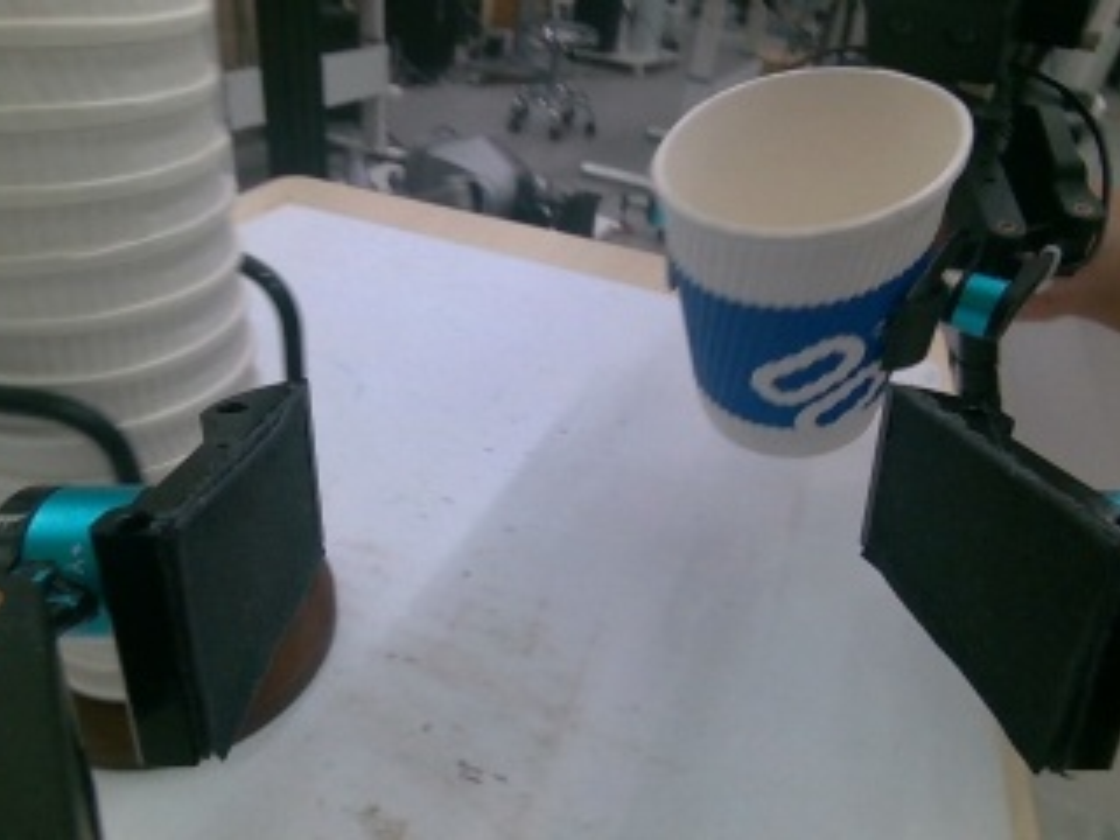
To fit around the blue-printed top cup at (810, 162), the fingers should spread 0.065 meters.
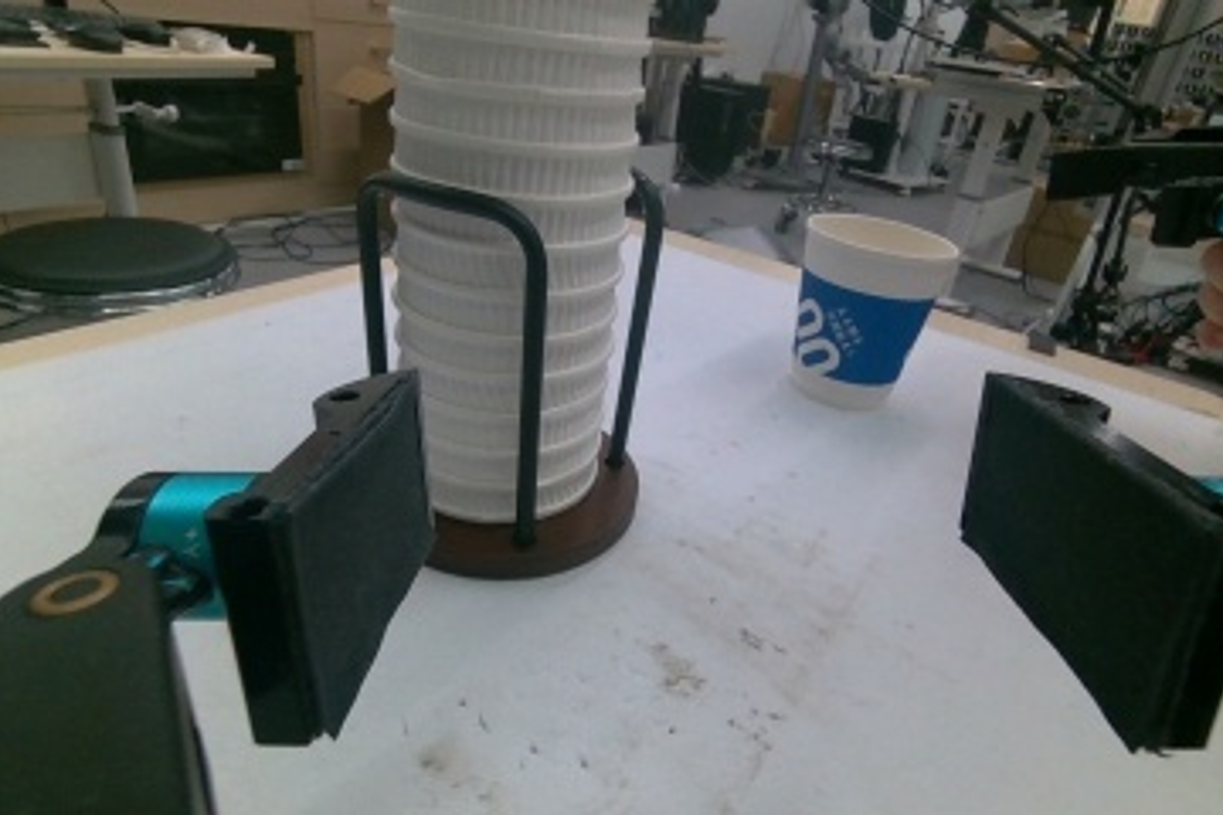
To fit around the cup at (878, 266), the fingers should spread 0.064 meters.
